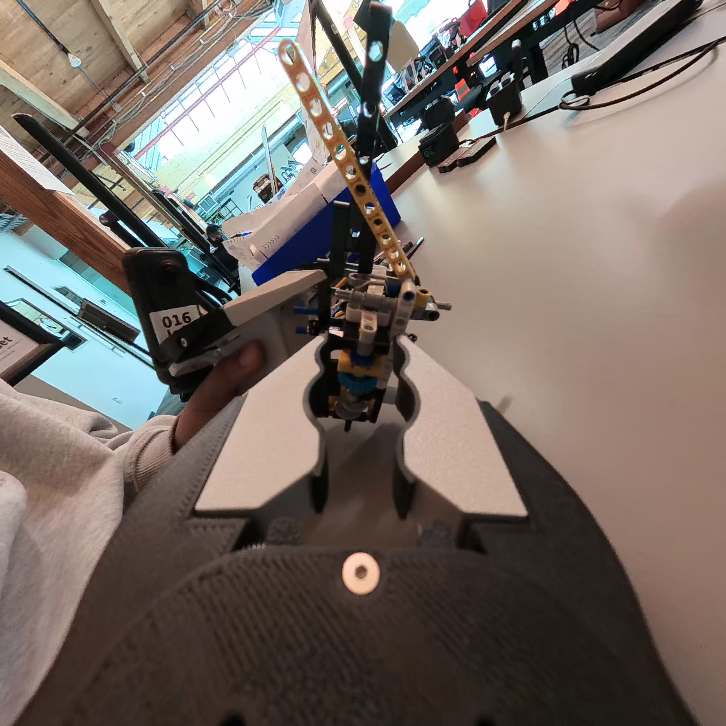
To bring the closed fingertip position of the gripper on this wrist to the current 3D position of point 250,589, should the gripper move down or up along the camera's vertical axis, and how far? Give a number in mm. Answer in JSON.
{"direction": "down", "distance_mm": 50}

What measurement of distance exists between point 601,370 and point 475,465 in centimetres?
13.3

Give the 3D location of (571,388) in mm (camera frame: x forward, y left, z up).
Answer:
(163, -112, -14)

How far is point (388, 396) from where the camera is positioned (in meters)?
0.181

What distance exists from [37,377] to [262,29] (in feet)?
19.590

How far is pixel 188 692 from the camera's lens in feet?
0.126

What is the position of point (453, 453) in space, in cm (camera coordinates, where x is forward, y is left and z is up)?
(7.5, -2.2, -2.2)

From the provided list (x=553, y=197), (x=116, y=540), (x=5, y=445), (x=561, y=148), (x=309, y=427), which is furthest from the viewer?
(x=561, y=148)

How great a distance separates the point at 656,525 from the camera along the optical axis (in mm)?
111

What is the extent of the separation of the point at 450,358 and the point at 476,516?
0.182 m

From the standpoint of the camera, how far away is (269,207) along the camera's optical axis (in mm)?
528

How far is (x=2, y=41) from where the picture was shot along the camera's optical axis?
9.665 ft

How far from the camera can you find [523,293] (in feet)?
0.767

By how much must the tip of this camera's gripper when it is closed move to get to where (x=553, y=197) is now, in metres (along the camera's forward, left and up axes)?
(0.144, -0.185, 0.147)

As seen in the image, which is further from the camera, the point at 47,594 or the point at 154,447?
the point at 154,447

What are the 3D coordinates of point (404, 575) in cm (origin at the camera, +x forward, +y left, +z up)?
(4.9, -0.7, -3.5)

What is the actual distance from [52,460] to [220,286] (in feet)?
10.081

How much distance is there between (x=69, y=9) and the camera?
3.197 meters

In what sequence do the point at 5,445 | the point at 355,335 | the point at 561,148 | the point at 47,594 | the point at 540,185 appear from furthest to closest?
the point at 561,148 → the point at 540,185 → the point at 5,445 → the point at 47,594 → the point at 355,335

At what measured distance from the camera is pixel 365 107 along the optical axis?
0.366ft

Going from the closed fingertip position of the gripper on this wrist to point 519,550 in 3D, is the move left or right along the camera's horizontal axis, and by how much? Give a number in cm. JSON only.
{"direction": "right", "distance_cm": 2.9}

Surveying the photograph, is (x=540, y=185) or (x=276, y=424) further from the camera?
(x=540, y=185)

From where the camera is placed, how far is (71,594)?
0.499ft

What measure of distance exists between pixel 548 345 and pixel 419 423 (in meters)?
0.148

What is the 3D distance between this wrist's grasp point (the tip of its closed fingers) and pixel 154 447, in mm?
224

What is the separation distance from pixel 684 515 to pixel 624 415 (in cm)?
4.4

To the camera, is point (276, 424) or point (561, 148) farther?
point (561, 148)
